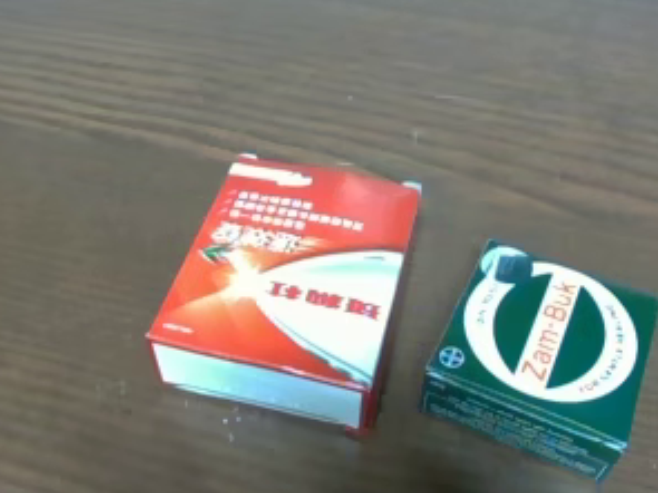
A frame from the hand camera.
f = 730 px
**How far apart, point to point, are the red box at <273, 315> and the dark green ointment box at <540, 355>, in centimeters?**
8.4 cm

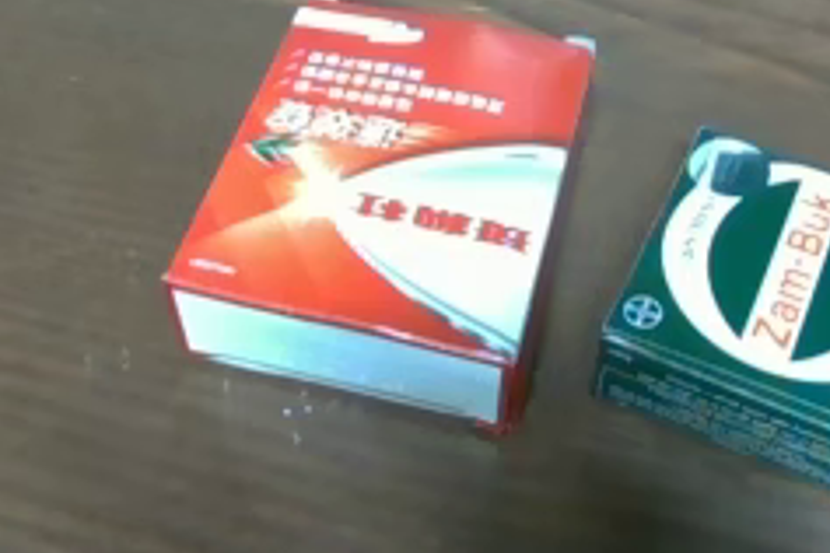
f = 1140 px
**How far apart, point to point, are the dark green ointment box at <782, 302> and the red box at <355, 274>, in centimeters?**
8.5 cm

